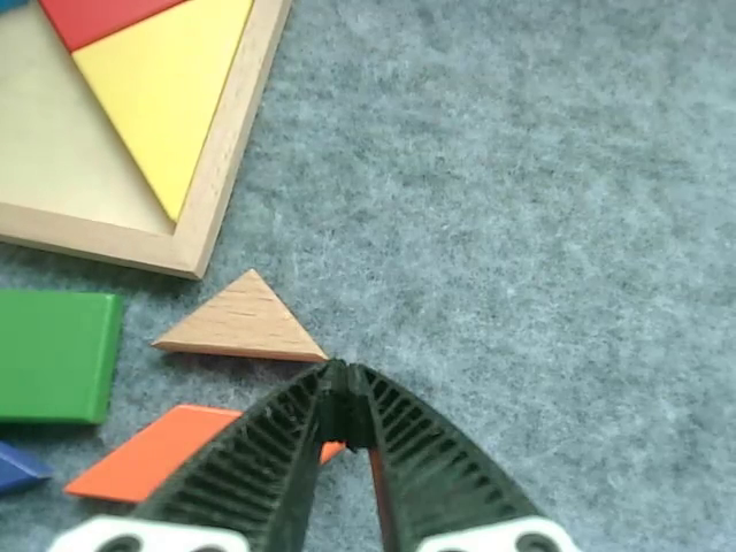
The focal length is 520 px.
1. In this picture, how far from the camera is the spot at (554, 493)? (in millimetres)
Around 140 millimetres.
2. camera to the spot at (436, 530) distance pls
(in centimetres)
Maybe 7.6 centimetres.
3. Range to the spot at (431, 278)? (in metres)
About 0.157 metres.
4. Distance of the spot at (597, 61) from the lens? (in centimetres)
Roughly 18.4 centimetres from the viewpoint.
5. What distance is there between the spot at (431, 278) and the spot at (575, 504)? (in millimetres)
It's about 73 millimetres.
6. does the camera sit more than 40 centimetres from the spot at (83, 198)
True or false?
false
